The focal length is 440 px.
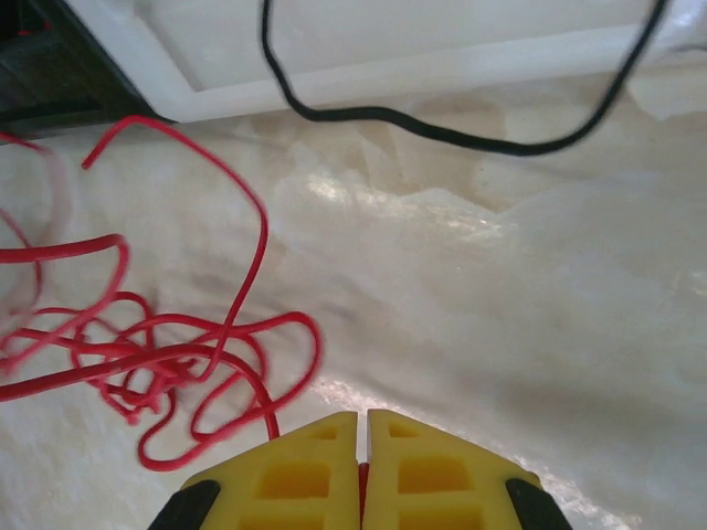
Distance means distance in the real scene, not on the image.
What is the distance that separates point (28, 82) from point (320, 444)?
0.416 feet

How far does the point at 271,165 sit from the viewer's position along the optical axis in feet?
0.440

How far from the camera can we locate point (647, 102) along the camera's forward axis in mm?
92

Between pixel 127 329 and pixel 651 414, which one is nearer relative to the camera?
pixel 651 414

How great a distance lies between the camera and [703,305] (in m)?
0.091

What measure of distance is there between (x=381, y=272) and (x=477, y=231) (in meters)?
0.029

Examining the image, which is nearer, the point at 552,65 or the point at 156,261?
the point at 552,65

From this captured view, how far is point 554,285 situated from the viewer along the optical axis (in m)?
0.103

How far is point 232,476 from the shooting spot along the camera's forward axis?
65mm

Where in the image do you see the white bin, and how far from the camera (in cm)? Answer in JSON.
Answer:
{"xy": [331, 77], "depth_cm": 8.5}

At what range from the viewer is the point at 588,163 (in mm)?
98

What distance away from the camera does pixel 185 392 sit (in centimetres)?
16.0

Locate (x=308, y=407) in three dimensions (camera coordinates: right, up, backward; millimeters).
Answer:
(-14, -44, -137)

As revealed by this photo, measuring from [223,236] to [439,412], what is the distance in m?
0.088

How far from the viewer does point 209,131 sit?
0.143 m

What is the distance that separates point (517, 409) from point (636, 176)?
61 millimetres

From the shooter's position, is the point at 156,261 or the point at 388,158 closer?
the point at 388,158

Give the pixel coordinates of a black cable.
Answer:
(441,134)

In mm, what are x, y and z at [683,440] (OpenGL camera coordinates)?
(73, -38, -95)
